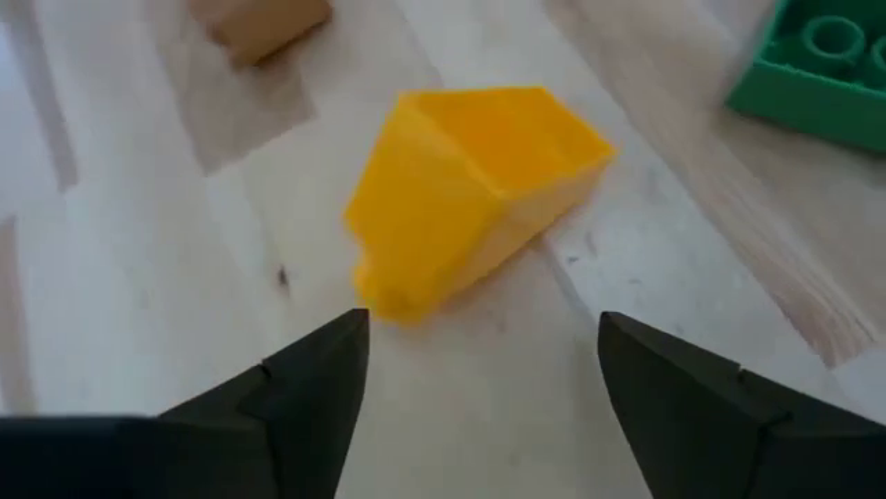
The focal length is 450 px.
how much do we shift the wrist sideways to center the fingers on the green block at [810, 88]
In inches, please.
right: 3.4
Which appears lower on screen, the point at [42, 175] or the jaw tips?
the jaw tips
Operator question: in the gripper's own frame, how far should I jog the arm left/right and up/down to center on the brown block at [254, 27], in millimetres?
left: 77, up: 74
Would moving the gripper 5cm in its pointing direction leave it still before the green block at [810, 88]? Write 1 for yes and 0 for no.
0
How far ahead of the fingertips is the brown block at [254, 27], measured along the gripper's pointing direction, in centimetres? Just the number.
7.7
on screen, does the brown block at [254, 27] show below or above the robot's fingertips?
above
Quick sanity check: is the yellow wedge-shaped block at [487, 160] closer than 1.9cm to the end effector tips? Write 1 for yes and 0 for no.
0
